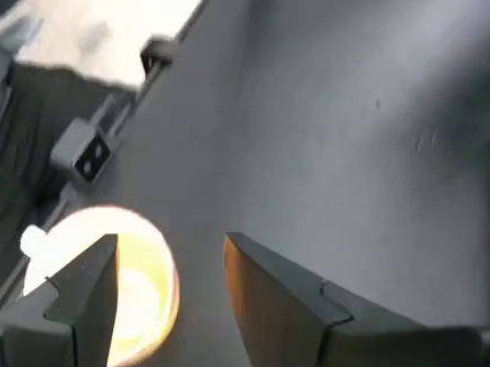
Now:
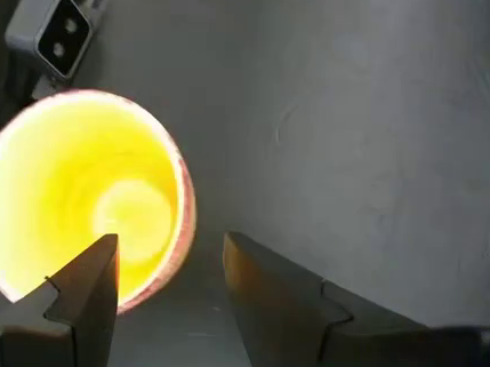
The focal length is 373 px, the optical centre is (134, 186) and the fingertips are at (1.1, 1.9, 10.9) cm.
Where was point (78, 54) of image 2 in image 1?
[99, 169]
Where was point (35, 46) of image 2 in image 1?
[72, 164]
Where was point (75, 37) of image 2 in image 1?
[100, 158]
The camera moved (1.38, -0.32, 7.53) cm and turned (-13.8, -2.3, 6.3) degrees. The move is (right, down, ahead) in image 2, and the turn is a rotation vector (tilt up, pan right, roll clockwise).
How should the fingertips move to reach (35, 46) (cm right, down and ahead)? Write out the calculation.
Same point in image 1: (72, 164)
Lens distortion: small
Corrected for the turn = (72, 164) rotated by (13.8, 2.3, -6.3) degrees = (78, 78)
Disparity in x = 78 − 35 = 43 px
Pixels from centre = 78 − 134 = -56 px
Depth = (focal length × move right − pixels from centre × move ahead) / disparity = (373 × 1.38 − (-56) × 7.53) / 43 = (514.74 − (-421.68)) / 43 = 936.42 / 43 = 21.8 cm
Right of the camera = (x − centre x) × depth / focal length = (35 − 134) × 21.8 / 373 = -5.8 cm
Down from the camera = (y − centre y) × depth / focal length = (46 − 186) × 21.8 / 373 = -8.2 cm
Offset = (right, down, depth) − fingertips = (-5.8, -8.2, 21.8) − (1.1, 1.9, 10.9) = (-6.9, -10.1, 10.9) cm
Between the fingers? no
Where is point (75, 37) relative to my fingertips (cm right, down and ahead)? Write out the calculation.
Same point in image 1: (100, 158)
Lens distortion: small
Corrected for the turn = (100, 158) rotated by (13.8, 2.3, -6.3) degrees = (106, 68)
Disparity in x = 106 − 75 = 31 px
Pixels from centre = 106 − 134 = -28 px
Depth = (focal length × move right − pixels from centre × move ahead) / disparity = (373 × 1.38 − (-28) × 7.53) / 31 = (514.74 − (-210.84)) / 31 = 725.58 / 31 = 23.4 cm
Right of the camera = (x − centre x) × depth / focal length = (75 − 134) × 23.4 / 373 = -3.7 cm
Down from the camera = (y − centre y) × depth / focal length = (37 − 186) × 23.4 / 373 = -9.3 cm
Offset = (right, down, depth) − fingertips = (-3.7, -9.3, 23.4) − (1.1, 1.9, 10.9) = (-4.8, -11.2, 12.5) cm
Between the fingers? no
